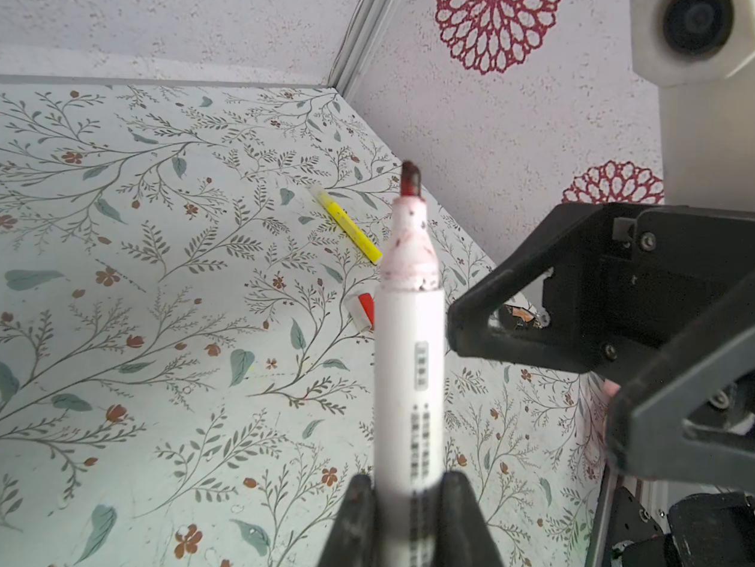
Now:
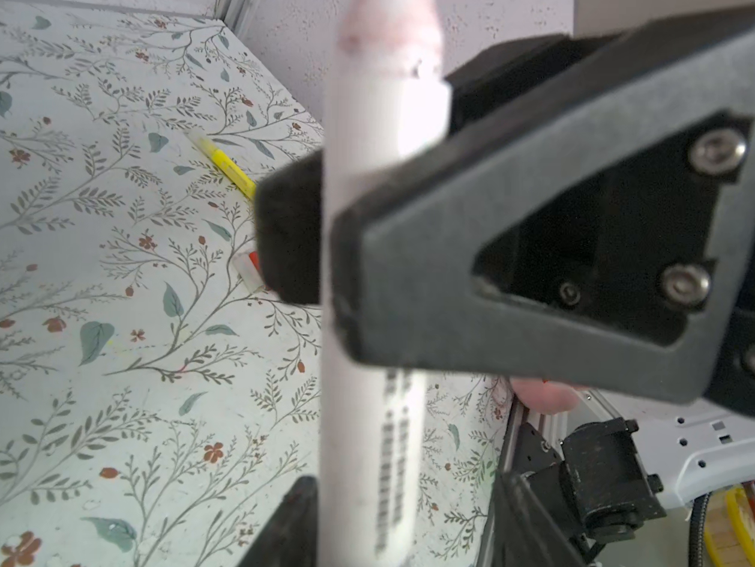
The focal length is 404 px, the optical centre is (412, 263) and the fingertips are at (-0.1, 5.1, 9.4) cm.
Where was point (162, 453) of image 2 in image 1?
[289, 471]
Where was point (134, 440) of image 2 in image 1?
[268, 456]
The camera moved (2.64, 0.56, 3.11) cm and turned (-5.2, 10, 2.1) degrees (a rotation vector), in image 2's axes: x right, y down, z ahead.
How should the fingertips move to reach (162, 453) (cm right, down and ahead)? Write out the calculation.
Match in image 1: (289, 471)
Lens distortion: small
With the camera's turn undone = (289, 471) rotated by (5.2, -10, -2.1) degrees = (222, 445)
Disparity in x = 222 - 162 = 60 px
Pixels from centre = 222 - 412 = -190 px
Depth = (focal length * move right - pixels from centre * move ahead) / disparity = (404 * 2.64 - (-190) * 3.11) / 60 = (1066.56 - (-590.9)) / 60 = 1657.46 / 60 = 27.6 cm
Right of the camera: about -17.0 cm
Down from the camera: about 12.1 cm
Offset = (right, down, depth) - fingertips = (-17.0, 12.1, 27.6) - (-0.1, 5.1, 9.4) = (-16.9, 7.0, 18.2) cm
Between the fingers? no
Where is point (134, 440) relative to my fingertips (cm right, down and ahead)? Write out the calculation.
Match in image 1: (268, 456)
Lens distortion: small
With the camera's turn undone = (268, 456) rotated by (5.2, -10, -2.1) degrees = (197, 432)
Disparity in x = 197 - 134 = 63 px
Pixels from centre = 197 - 412 = -215 px
Depth = (focal length * move right - pixels from centre * move ahead) / disparity = (404 * 2.64 - (-215) * 3.11) / 63 = (1066.56 - (-668.65)) / 63 = 1735.21 / 63 = 27.5 cm
Right of the camera: about -18.8 cm
Down from the camera: about 11.3 cm
Offset = (right, down, depth) - fingertips = (-18.8, 11.3, 27.5) - (-0.1, 5.1, 9.4) = (-18.7, 6.2, 18.1) cm
Between the fingers? no
